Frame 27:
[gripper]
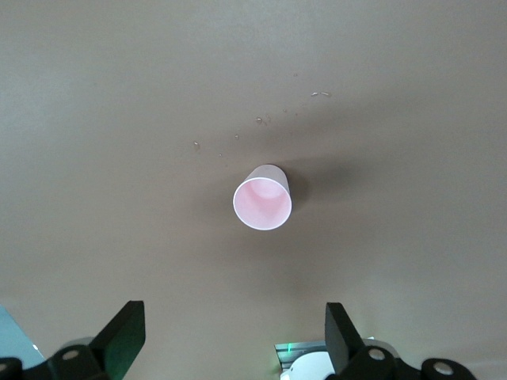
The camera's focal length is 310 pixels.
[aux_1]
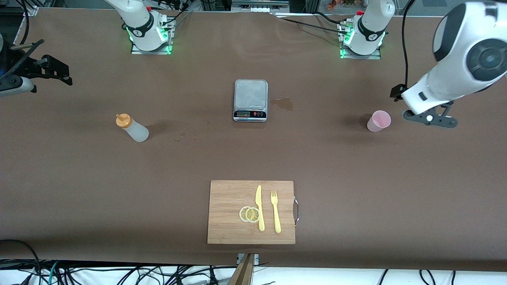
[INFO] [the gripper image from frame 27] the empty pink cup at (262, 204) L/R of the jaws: Right.
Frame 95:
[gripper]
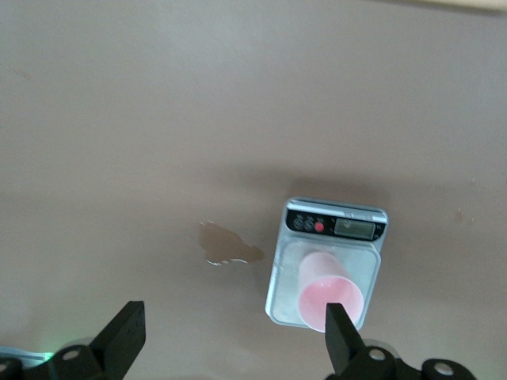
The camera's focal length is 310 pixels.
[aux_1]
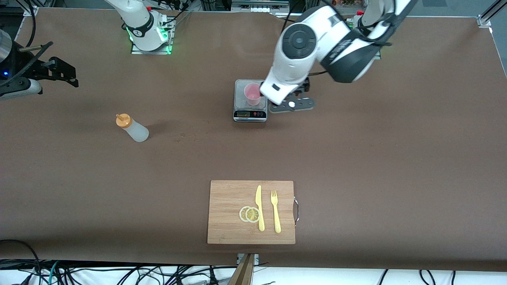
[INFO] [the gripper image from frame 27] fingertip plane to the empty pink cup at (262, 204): 30 cm.
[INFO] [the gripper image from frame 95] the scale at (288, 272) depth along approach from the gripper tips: 26 cm.
